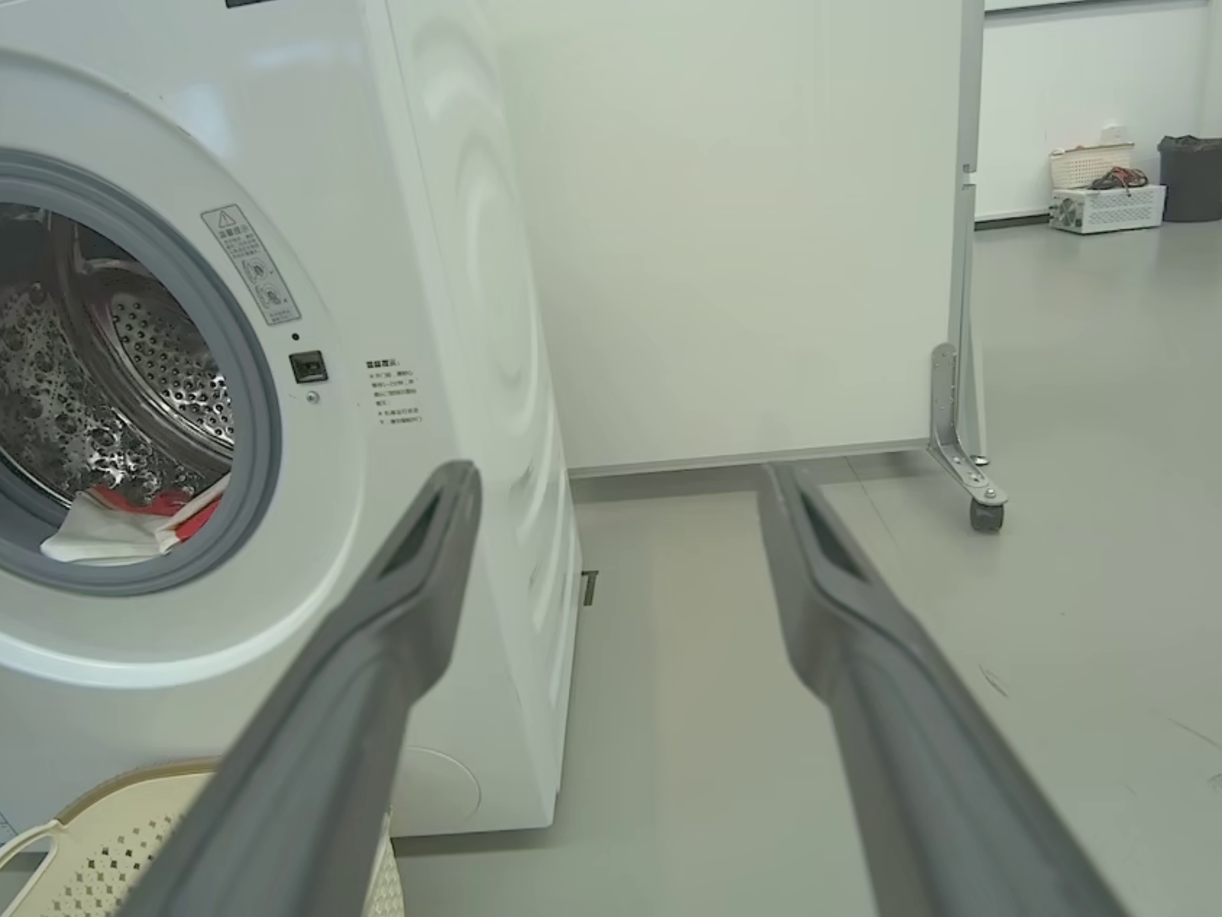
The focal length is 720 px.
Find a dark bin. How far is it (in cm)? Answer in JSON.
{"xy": [1193, 160], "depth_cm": 236.3}
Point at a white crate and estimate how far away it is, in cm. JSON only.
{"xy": [1085, 210], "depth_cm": 254.2}
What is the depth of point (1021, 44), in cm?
250.8
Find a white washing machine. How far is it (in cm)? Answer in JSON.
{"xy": [93, 203], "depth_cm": 44.3}
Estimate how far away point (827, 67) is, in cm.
90.7
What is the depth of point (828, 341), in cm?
107.7
